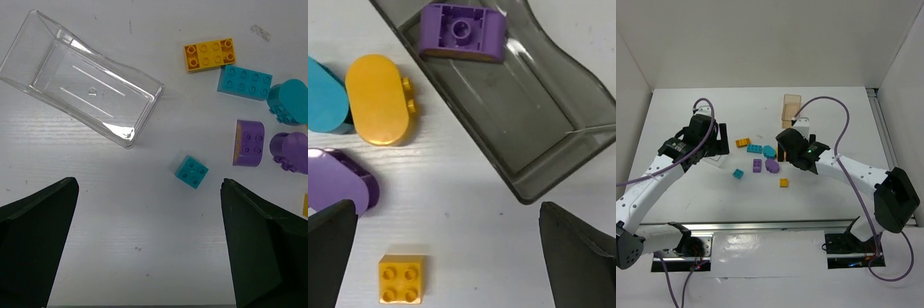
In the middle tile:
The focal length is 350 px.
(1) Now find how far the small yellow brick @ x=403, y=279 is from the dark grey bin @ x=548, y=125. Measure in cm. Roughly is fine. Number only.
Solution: 16
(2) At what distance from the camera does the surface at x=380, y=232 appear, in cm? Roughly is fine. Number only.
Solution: 27
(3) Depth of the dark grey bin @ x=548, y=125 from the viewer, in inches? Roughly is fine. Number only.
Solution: 10
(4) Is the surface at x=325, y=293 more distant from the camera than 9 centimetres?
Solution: yes
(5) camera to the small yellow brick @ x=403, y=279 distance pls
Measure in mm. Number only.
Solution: 249
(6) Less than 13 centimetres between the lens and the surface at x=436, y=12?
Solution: no
